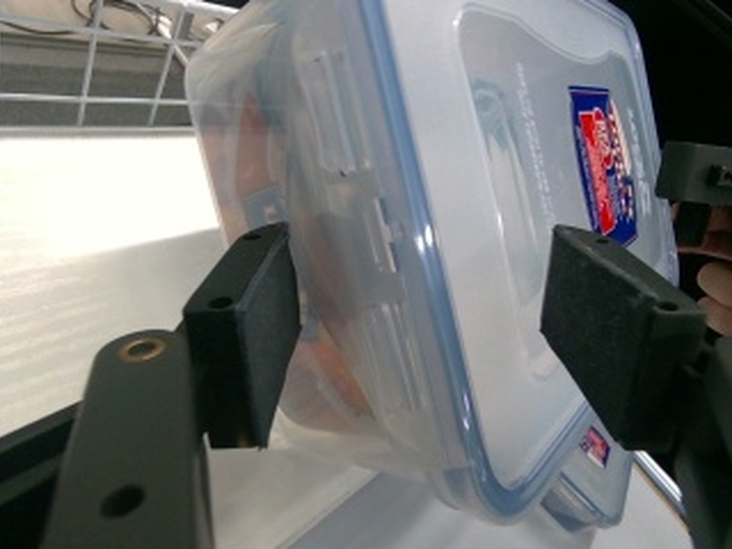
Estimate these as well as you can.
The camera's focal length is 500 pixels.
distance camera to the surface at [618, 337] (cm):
8.2
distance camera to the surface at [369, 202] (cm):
10.3
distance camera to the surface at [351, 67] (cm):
9.9
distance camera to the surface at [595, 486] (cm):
41.5
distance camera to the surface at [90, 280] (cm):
36.3
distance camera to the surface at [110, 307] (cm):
35.8
